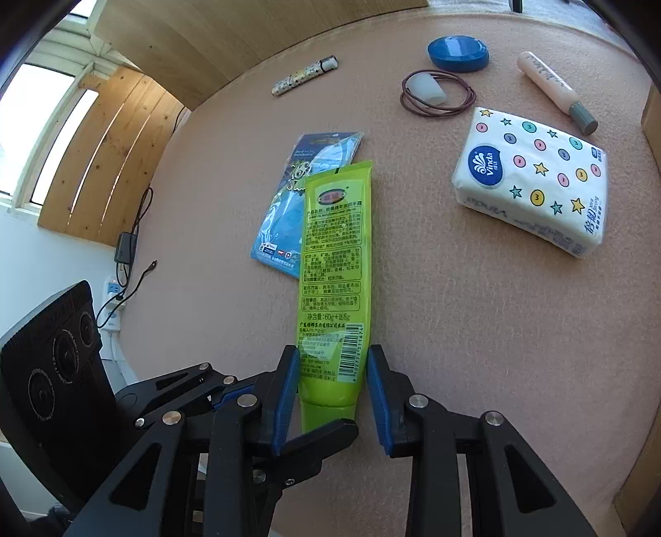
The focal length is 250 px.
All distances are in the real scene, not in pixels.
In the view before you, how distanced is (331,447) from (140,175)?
67.4cm

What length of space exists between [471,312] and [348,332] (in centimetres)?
5.9

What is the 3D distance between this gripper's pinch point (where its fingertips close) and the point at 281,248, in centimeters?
8.2

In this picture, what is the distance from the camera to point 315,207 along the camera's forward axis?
138 millimetres

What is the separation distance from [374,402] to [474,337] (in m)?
0.057

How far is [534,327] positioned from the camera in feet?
0.291

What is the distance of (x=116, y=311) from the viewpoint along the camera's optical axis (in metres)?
0.419

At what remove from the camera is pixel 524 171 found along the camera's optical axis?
0.075 meters

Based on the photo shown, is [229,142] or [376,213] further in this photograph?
[229,142]

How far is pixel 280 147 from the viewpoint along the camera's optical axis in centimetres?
20.3

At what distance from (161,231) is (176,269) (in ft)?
0.398

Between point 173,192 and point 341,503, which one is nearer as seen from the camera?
point 341,503

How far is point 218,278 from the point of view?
216 millimetres

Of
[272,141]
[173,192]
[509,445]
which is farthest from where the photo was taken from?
[173,192]

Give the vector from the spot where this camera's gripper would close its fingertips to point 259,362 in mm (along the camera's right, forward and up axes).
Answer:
(-53, 43, -18)

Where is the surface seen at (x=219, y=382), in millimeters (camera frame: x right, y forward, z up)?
(-64, 128, -54)

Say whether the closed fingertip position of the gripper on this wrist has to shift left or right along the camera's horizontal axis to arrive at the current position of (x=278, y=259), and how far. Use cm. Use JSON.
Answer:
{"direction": "left", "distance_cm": 3.7}

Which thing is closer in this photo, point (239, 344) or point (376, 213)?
point (376, 213)

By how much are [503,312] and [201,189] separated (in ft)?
1.087

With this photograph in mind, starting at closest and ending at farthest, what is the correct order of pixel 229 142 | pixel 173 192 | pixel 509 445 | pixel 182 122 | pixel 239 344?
pixel 509 445
pixel 239 344
pixel 229 142
pixel 173 192
pixel 182 122

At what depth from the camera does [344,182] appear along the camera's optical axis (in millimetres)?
132

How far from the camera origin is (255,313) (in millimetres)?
182

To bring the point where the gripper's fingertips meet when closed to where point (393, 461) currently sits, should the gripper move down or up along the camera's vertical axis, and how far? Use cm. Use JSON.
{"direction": "down", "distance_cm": 5.8}

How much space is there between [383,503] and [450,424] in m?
0.096

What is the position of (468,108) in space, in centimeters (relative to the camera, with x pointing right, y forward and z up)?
(8.8, 11.7, 11.5)

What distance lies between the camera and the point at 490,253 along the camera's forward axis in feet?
0.347

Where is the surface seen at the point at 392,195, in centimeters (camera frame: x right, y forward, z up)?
(3.5, 13.8, 5.3)
